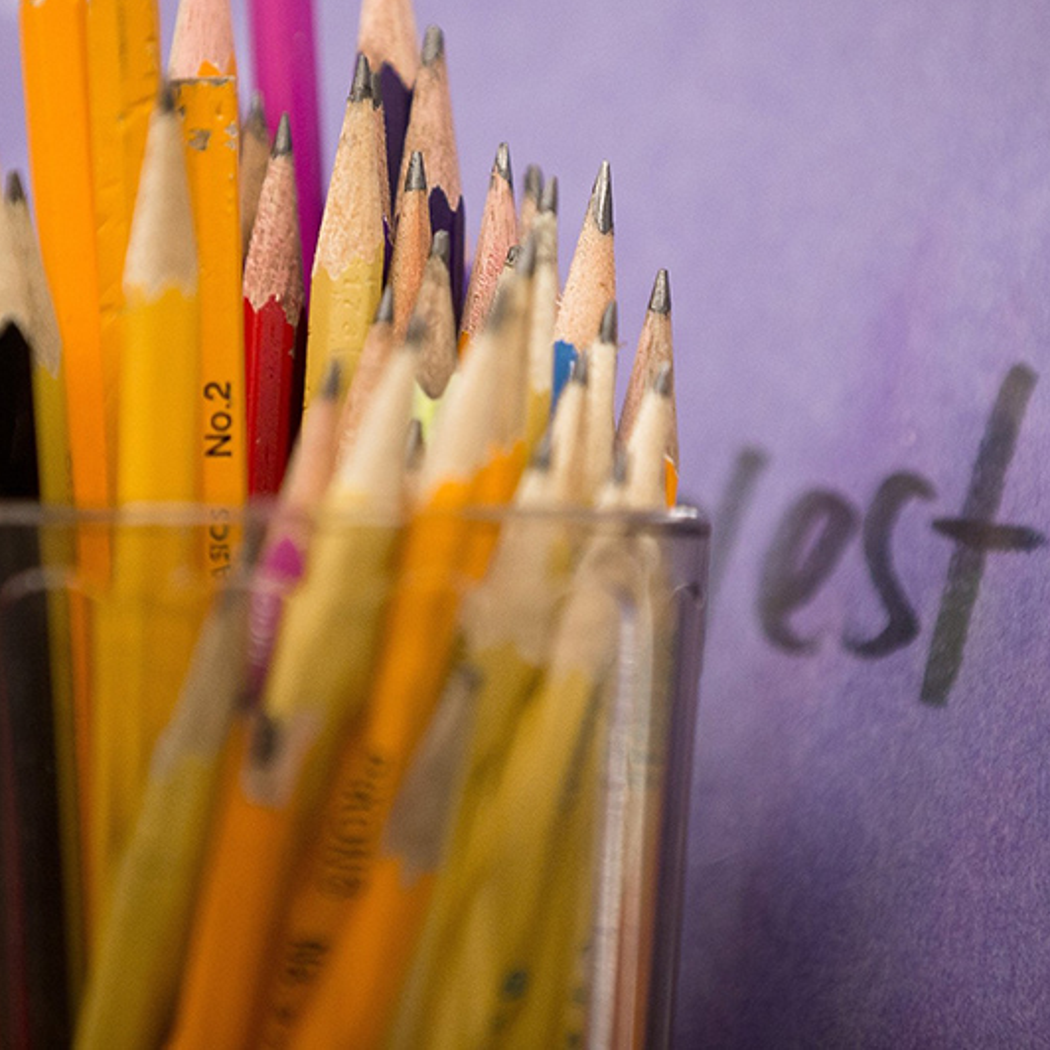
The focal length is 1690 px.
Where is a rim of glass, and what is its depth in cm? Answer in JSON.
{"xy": [261, 510], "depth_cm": 15.2}
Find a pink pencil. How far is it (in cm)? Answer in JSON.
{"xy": [283, 10], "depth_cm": 20.1}
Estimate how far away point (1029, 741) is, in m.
0.228
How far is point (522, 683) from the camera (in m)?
0.155
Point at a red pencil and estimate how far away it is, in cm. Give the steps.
Pixel: (271, 318)
Endpoints: (267, 492), (287, 117)
Apparent size = √((287 − 267)² + (492 − 117)²) = 376 px
Physical size ≈ 4.1 cm
Distance = focal length × physical size ÷ apparent size = 1690 × 4.1 ÷ 376 = 18.4 cm
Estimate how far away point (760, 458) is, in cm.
24.3
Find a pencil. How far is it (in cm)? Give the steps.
Pixel: (147, 474)
Endpoints: (93, 936), (170, 89)
Apparent size = √((170 − 93)² + (936 − 89)²) = 850 px
Physical size ≈ 8.0 cm
Distance = focal length × physical size ÷ apparent size = 1690 × 8.0 ÷ 850 = 15.9 cm
